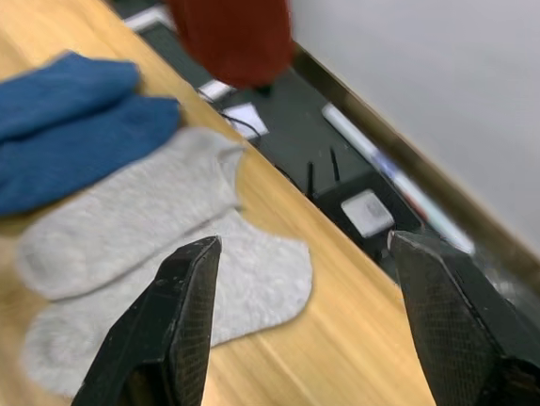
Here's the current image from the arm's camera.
**Question:** Let me know the depth of the spot at pixel 471,207.
Options: 975 mm | 1522 mm
**Answer:** 975 mm

**Question:** Can you tell me whether the spot at pixel 19,36 or the spot at pixel 141,154 is closer to the camera?
Options: the spot at pixel 141,154 | the spot at pixel 19,36
**Answer:** the spot at pixel 141,154

**Question:** I need to know which of the spot at pixel 505,240 and the spot at pixel 357,121 is farther from the camera.
Options: the spot at pixel 505,240 | the spot at pixel 357,121
**Answer:** the spot at pixel 357,121

**Question:** camera to the spot at pixel 133,135 distance pls
Options: 331 mm | 228 mm
**Answer:** 331 mm

**Question:** What's the distance to the spot at pixel 198,346 from the camera position?
Options: 78 mm | 166 mm | 353 mm
**Answer:** 78 mm

